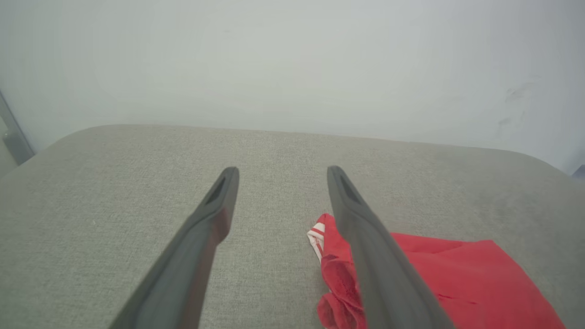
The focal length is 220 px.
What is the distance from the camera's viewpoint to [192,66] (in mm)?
547

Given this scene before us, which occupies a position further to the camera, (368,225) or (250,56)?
(250,56)

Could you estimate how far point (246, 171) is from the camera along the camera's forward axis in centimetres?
33.6

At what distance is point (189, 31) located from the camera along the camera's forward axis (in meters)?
0.506

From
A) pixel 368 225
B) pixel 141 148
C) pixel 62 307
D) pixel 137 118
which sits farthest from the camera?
pixel 137 118

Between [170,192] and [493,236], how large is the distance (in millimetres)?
423

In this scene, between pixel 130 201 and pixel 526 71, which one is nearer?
pixel 130 201

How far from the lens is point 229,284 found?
7.98 inches

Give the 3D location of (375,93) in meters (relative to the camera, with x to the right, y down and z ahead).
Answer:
(0.230, -0.170, 0.607)

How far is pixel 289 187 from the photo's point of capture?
12.48 inches

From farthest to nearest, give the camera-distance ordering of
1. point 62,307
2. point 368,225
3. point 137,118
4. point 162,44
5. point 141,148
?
point 137,118 → point 162,44 → point 141,148 → point 62,307 → point 368,225

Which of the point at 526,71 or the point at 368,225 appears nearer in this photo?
the point at 368,225

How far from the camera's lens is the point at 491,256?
0.242 metres

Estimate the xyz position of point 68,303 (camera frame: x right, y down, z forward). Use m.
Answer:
(-0.186, 0.124, 0.173)

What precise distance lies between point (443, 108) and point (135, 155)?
758 millimetres

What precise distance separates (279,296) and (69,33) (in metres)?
0.718

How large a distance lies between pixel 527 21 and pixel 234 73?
2.475 feet

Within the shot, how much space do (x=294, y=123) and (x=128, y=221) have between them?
472 mm

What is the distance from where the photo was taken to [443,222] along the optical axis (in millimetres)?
289

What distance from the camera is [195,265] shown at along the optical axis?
60mm

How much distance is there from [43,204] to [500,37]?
95.6 centimetres

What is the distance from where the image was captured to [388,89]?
0.602 meters

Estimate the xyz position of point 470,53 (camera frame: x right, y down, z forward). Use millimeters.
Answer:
(465, -266, 560)
